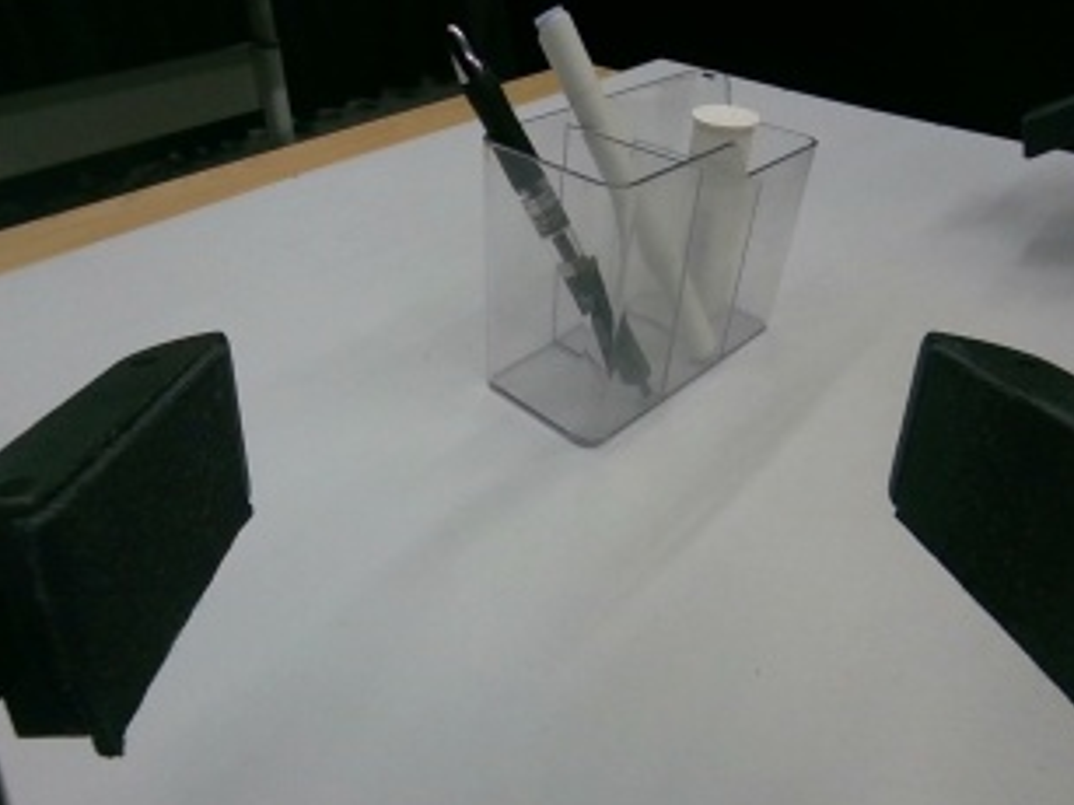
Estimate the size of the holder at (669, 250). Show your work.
Actual size ≈ 12.9 cm
Opposite edges: (648, 85), (648, 407)
Apparent size = 407 - 85 = 322 px
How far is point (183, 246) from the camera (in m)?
0.404
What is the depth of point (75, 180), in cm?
203.1
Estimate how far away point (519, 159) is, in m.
0.240
